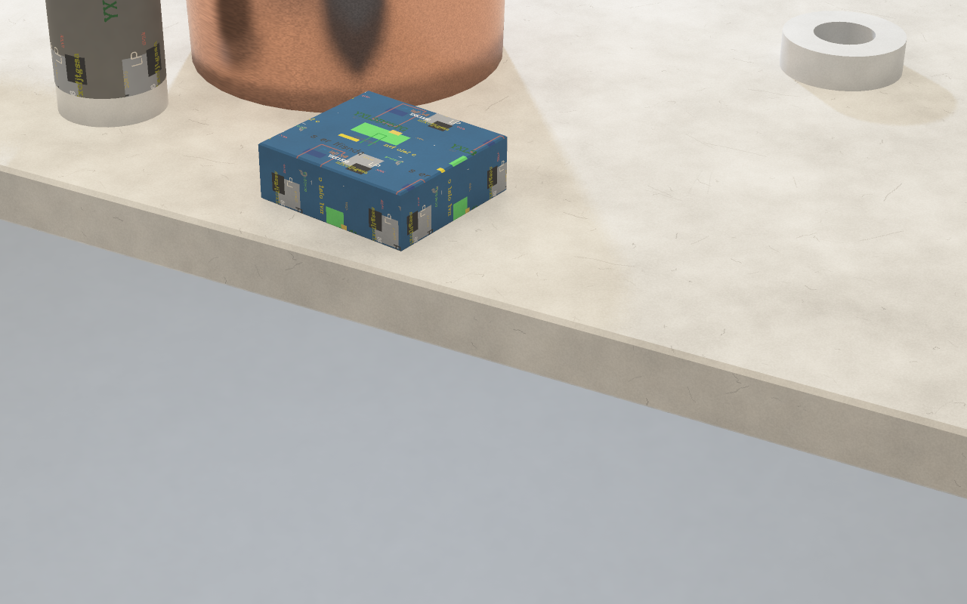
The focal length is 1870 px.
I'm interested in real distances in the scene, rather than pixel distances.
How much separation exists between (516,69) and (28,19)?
10.83 inches

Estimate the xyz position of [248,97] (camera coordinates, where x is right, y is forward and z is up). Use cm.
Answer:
(-11.7, 93.2, 10.2)

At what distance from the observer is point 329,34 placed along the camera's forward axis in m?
0.90

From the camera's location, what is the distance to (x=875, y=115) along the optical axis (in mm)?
925

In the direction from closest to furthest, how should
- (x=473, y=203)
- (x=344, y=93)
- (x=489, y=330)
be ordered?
(x=489, y=330)
(x=473, y=203)
(x=344, y=93)

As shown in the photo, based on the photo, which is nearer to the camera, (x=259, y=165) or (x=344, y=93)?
(x=259, y=165)

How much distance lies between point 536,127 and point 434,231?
121mm

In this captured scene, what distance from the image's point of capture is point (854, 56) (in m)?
0.94

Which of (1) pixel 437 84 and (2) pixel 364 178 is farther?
(1) pixel 437 84

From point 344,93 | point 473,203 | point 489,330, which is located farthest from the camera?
point 344,93

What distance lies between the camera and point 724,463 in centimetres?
207.9

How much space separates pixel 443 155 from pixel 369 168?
0.115 feet

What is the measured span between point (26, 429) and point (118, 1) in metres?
1.33

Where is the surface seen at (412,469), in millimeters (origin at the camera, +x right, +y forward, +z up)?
(-79, 2065, -185)

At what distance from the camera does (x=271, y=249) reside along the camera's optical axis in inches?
31.75

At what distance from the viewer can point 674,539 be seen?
6.425ft

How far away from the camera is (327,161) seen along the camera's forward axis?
0.81 m

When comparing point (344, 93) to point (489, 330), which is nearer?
point (489, 330)

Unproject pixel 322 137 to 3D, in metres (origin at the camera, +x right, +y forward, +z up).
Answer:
(-0.072, 0.830, 0.073)

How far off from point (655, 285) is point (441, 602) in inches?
44.82

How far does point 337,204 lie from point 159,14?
0.16m

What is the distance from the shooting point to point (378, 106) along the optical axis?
860 mm

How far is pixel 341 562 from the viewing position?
75.59 inches
